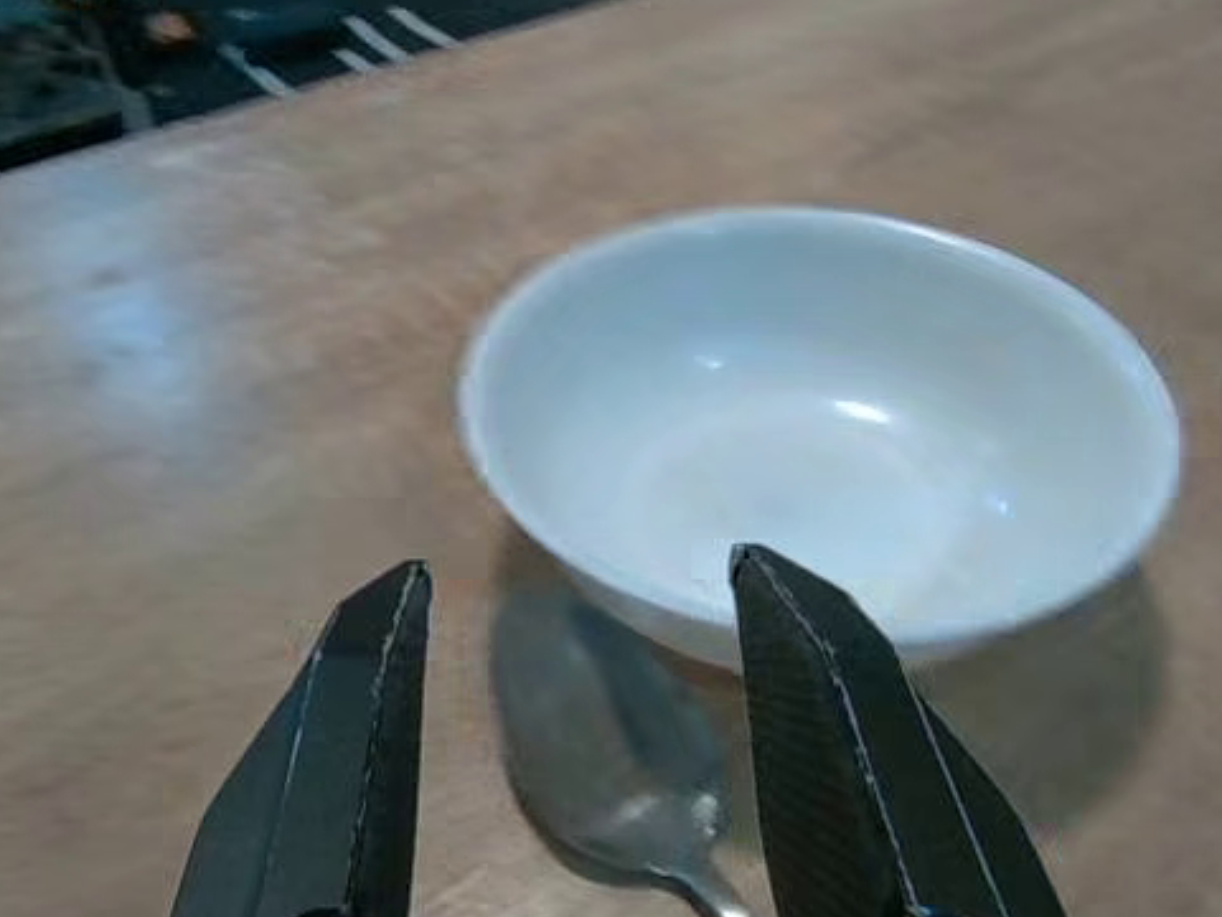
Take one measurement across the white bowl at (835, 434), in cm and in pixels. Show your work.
Physical size ~ 14.4 cm
Edges: (469, 444), (1178, 425)
Apparent size = sqrt((1178 - 469)**2 + (444 - 425)**2) = 709 px
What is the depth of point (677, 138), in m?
0.435
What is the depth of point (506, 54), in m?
0.529
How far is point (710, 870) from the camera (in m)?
0.190
